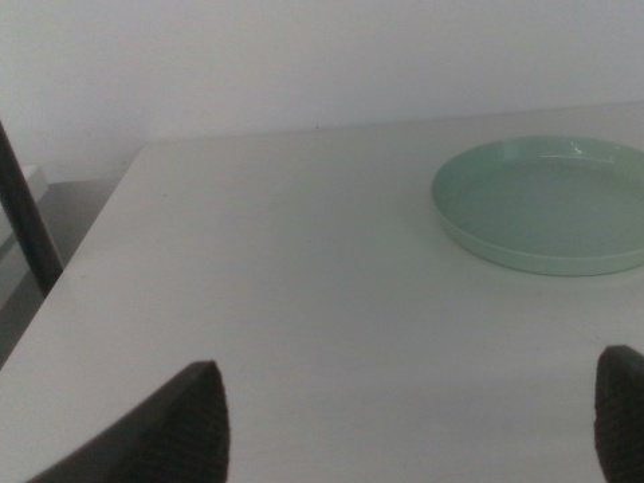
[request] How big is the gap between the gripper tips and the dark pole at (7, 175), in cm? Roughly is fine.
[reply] 39
